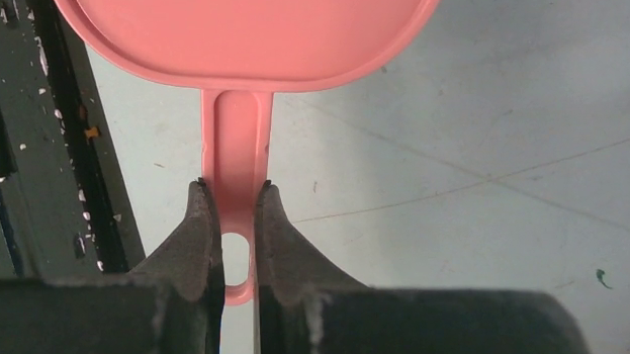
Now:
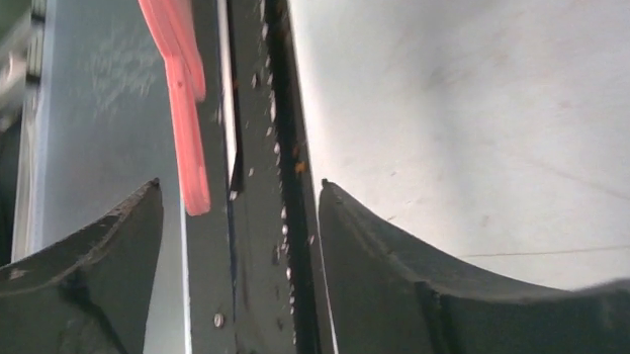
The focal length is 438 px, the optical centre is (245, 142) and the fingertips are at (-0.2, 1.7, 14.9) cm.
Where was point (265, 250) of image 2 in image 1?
[62, 242]
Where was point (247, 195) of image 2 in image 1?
[21, 178]
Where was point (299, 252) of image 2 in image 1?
[107, 237]
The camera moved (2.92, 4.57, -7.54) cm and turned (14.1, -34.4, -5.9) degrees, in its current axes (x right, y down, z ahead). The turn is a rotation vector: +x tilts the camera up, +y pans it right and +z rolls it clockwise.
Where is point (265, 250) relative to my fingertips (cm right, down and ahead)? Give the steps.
Match in image 1: (62, 242)
Lens distortion: small
Corrected for the turn = (62, 242) rotated by (-14.1, 34.4, 5.9) degrees = (318, 349)
Shift in y = 349 - 250 = 99 px
Pixels from centre = 349 - 142 = 207 px
Depth = (focal length * move down - pixels from centre * move ahead) / shift = (438 * 4.57 - 207 * (-7.54)) / 99 = (2001.66 - (-1560.78)) / 99 = 3562.44 / 99 = 36.0 cm
Right of the camera = (x - centre x) * depth / focal length = (265 - 245) * 36.0 / 438 = 1.6 cm
Down from the camera = (y - centre y) * depth / focal length = (250 - 142) * 36.0 / 438 = 8.9 cm
From the fingertips = (right, down, depth) - fingertips = (1.6, 8.9, 36.0) - (-0.2, 1.7, 14.9) = (1.8, 7.2, 21.1) cm
Would the fingertips close on that exact spot? no
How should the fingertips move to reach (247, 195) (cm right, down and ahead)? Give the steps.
Match in image 1: (21, 178)
Lens distortion: small
Corrected for the turn = (21, 178) rotated by (-14.1, 34.4, 5.9) degrees = (291, 275)
Shift in y = 275 - 195 = 80 px
Pixels from centre = 275 - 142 = 133 px
Depth = (focal length * move down - pixels from centre * move ahead) / shift = (438 * 4.57 - 133 * (-7.54)) / 80 = (2001.66 - (-1002.82)) / 80 = 3004.48 / 80 = 37.6 cm
Right of the camera = (x - centre x) * depth / focal length = (247 - 245) * 37.6 / 438 = 0.2 cm
Down from the camera = (y - centre y) * depth / focal length = (195 - 142) * 37.6 / 438 = 4.5 cm
From the fingertips = (right, down, depth) - fingertips = (0.2, 4.5, 37.6) - (-0.2, 1.7, 14.9) = (0.4, 2.8, 22.7) cm
Would the fingertips close on that exact spot? no
